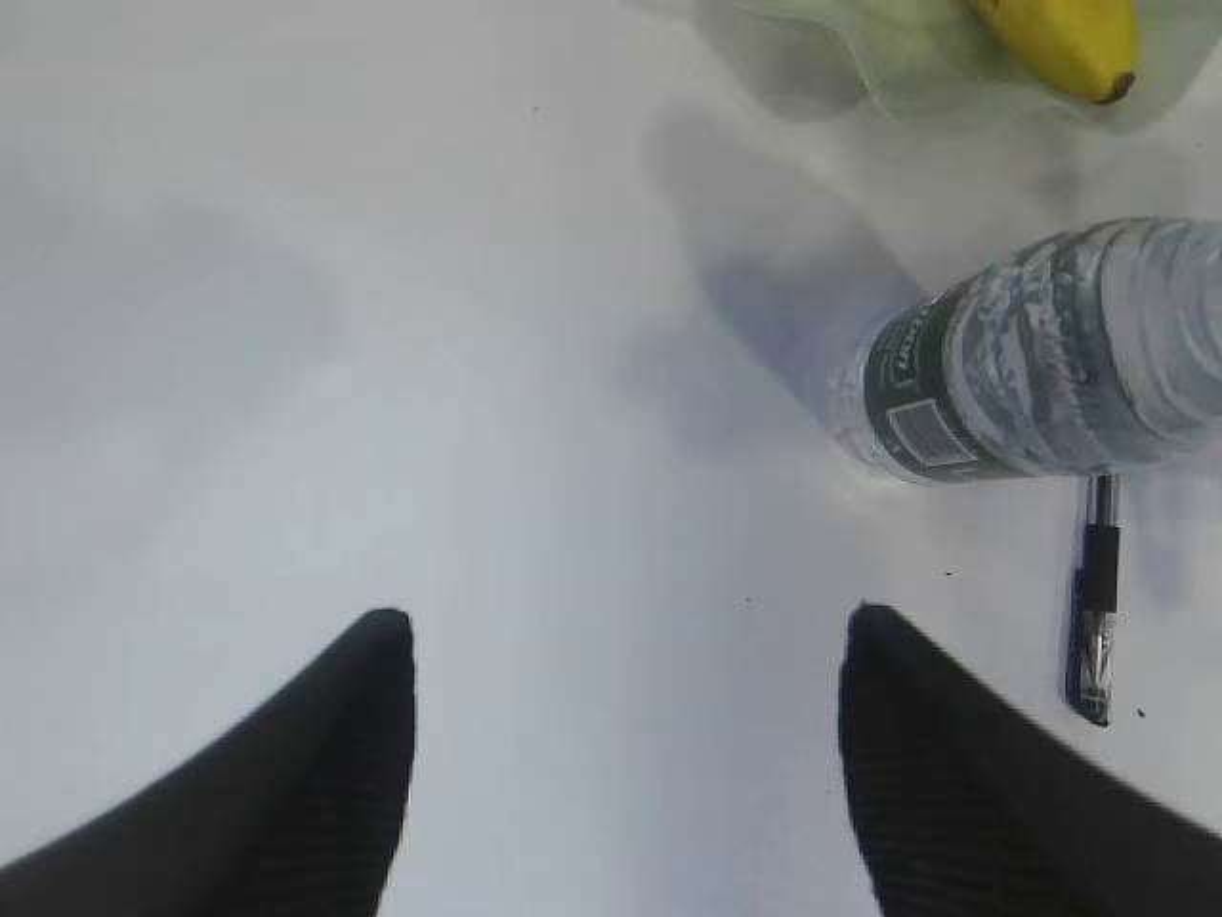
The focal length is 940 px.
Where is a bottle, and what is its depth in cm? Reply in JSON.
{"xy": [1032, 373], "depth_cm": 21.8}
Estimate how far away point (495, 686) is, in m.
0.301
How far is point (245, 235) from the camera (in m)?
0.304
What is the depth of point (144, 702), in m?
0.287
